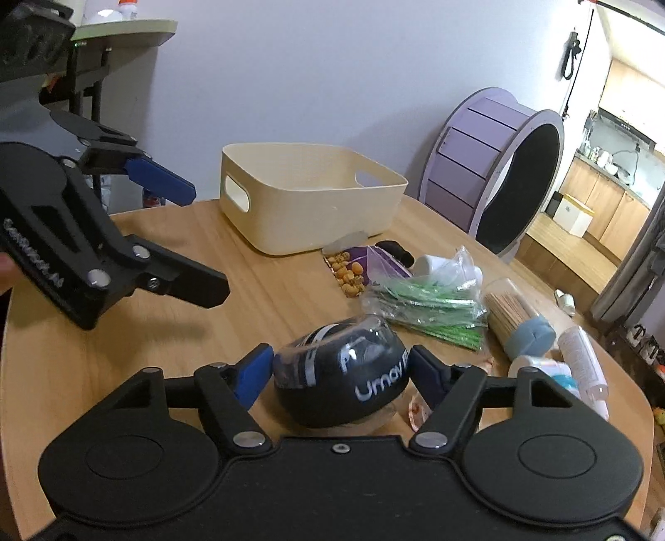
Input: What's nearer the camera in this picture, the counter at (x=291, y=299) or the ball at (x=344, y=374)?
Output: That's the ball.
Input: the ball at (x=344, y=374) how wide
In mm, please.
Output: Roughly 62 millimeters.
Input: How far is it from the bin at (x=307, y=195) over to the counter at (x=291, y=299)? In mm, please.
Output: Somewhere around 87 millimeters.
